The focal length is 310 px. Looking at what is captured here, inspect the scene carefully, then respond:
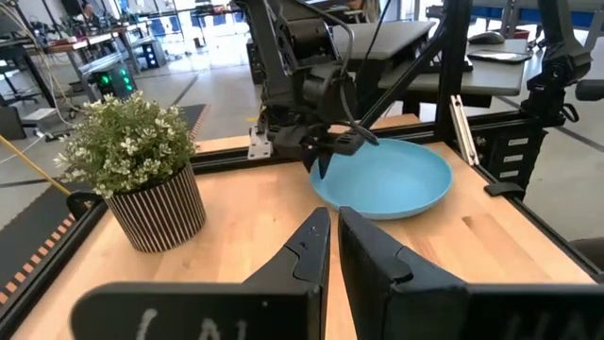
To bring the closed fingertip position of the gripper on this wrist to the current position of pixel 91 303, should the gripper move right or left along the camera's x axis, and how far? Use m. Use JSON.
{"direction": "left", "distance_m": 0.035}

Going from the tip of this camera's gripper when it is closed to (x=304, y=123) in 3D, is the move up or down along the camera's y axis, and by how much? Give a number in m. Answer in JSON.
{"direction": "up", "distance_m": 0.103}

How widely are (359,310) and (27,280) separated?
0.566 m

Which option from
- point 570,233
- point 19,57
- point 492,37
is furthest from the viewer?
point 19,57

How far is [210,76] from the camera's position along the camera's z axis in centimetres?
495.1

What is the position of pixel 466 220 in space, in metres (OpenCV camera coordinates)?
(0.256, 0.075, 0.480)

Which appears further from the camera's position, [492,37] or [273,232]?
[492,37]

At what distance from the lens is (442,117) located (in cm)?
68.8

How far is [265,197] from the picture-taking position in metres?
0.594

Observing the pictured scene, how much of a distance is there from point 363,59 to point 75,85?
4.805 metres

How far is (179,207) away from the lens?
1.560 feet

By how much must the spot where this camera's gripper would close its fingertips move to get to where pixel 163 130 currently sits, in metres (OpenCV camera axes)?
(-0.208, -0.078, 0.319)

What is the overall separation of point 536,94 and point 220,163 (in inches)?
29.41

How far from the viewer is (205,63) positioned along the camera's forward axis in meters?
5.143

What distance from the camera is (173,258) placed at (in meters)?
0.478

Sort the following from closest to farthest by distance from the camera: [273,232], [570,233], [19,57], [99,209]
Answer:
[273,232]
[99,209]
[570,233]
[19,57]

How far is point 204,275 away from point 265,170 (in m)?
0.293

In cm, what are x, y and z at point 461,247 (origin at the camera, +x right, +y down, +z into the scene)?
(22.3, 10.7, 43.4)

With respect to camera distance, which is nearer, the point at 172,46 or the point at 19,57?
the point at 19,57

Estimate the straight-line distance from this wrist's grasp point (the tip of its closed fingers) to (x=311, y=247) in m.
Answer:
0.036

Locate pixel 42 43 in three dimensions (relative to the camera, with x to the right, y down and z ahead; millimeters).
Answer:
(-3207, -1580, 3707)

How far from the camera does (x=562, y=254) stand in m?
0.403

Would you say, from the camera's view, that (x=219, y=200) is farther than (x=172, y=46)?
No

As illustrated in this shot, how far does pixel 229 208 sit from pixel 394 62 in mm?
683

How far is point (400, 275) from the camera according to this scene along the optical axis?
6.1 cm

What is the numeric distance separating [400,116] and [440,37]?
0.282 metres

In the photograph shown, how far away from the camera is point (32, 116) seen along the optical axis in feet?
11.895
